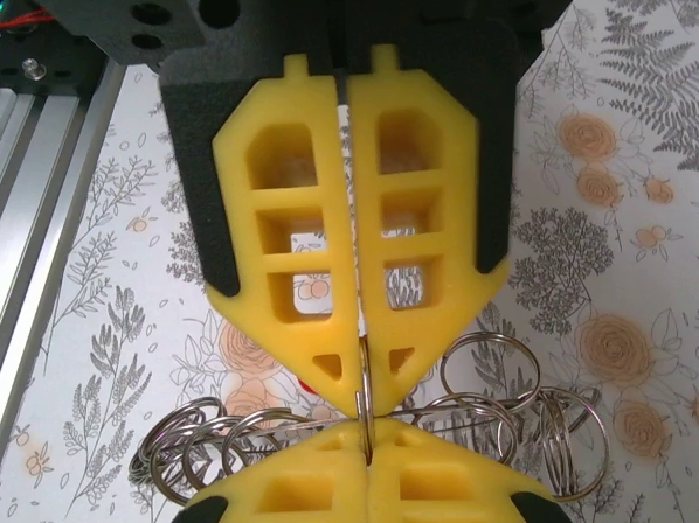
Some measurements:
depth reading for point 534,434 = 220 mm
range to point 88,25 = 82 mm
point 534,434–point 260,131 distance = 210 mm
